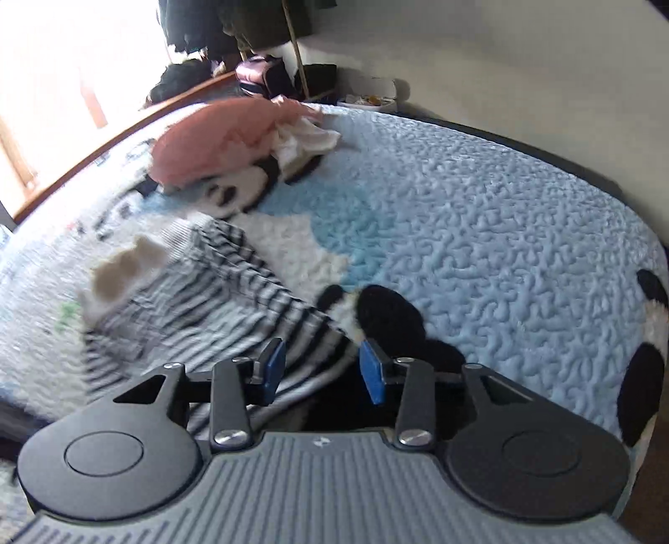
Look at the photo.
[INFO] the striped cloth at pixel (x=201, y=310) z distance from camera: 24.3 centimeters
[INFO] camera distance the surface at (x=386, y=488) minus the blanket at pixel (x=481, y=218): -21.0 centimeters
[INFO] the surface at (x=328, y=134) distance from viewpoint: 39.9 centimeters
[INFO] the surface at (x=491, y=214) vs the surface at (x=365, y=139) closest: the surface at (x=491, y=214)
